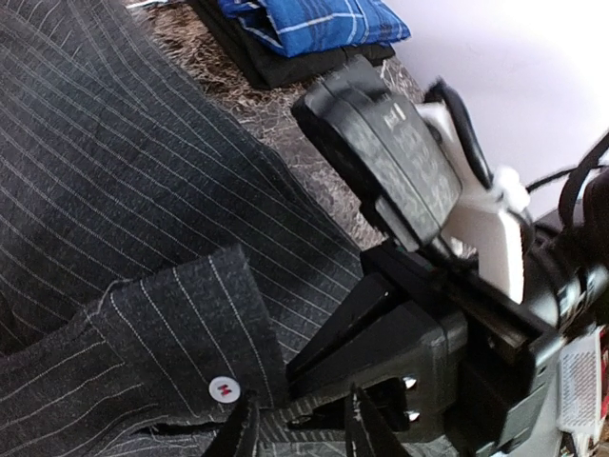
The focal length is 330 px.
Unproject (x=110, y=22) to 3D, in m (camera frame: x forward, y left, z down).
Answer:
(0.177, 0.134, -0.150)

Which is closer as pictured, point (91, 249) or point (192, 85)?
point (91, 249)

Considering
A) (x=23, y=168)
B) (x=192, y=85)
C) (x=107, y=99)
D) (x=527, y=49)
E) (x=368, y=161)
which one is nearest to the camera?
(x=368, y=161)

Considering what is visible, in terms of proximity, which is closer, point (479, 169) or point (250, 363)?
point (479, 169)

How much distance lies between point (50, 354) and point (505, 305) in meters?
0.192

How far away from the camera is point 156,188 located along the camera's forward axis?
17.6 centimetres

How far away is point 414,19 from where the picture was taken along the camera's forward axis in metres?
0.449

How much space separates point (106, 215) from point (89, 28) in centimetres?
14.2

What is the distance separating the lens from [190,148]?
7.67 inches

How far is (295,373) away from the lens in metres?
0.114

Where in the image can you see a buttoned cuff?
[181,333]

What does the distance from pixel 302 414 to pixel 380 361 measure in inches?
1.46

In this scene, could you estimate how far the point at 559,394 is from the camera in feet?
1.662

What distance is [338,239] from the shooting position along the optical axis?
9.32 inches

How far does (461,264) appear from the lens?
4.32 inches

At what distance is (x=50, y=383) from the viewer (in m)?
0.115

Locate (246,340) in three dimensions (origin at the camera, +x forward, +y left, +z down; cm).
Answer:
(10.6, 1.7, 3.7)

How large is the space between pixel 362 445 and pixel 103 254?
147 mm
